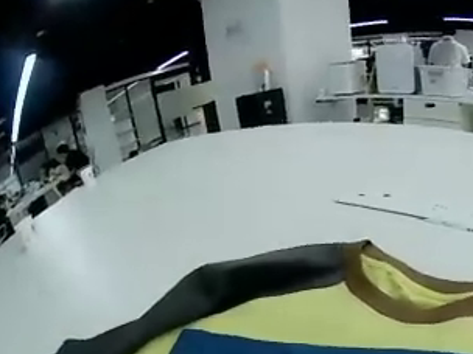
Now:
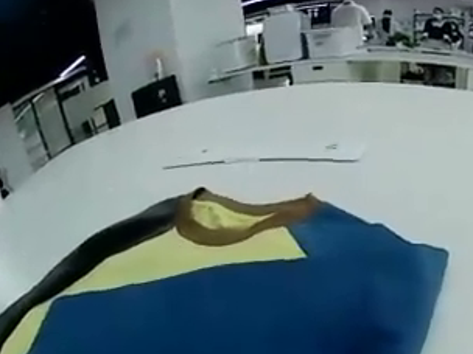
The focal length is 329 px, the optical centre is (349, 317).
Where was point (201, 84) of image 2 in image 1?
[308, 102]
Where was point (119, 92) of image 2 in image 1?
[221, 95]
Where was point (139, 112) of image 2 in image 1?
[243, 120]
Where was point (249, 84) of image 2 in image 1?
[354, 110]
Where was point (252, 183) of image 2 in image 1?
[463, 260]
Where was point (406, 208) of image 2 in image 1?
out of view
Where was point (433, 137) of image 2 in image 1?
out of view
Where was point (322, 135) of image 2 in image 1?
out of view
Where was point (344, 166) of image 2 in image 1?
out of view
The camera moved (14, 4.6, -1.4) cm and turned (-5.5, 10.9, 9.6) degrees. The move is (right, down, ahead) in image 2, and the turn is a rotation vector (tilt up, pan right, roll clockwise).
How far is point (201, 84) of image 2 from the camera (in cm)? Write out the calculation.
Match in image 1: (308, 102)
Lens distortion: too large to triangulate
Depth ≈ 179.0 cm
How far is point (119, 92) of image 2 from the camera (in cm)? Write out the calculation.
Match in image 1: (221, 95)
Lens distortion: too large to triangulate
Depth ≈ 167.9 cm
